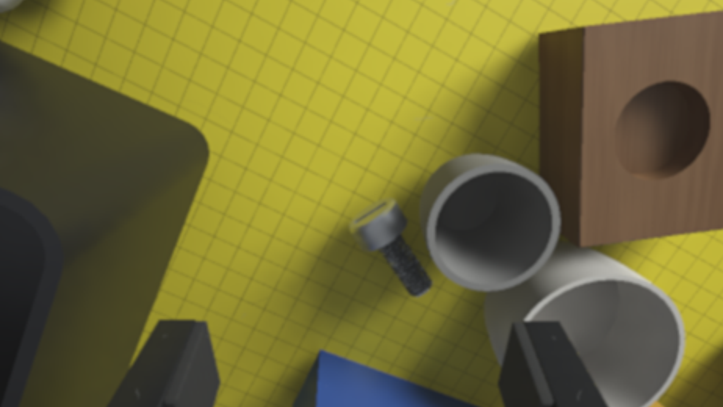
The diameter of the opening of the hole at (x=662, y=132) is 3.5 cm.
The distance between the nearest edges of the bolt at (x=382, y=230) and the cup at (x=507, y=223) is 0.6 cm.
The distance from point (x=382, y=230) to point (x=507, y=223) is 5.2 cm.
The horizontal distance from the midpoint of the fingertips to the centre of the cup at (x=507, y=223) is 4.9 cm.
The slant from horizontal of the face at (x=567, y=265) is 88°.
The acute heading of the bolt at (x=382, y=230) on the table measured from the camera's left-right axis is 57°.
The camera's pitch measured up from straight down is 16°.
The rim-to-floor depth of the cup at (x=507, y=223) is 4.1 cm.
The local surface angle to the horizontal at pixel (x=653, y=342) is 88°.
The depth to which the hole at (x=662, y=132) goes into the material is 1.1 cm.
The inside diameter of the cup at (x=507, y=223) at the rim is 4.1 cm.
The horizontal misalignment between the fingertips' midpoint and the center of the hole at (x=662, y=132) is 11.5 cm.
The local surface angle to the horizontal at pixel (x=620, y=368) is 86°.
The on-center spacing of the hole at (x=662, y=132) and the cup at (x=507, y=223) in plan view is 6.9 cm.
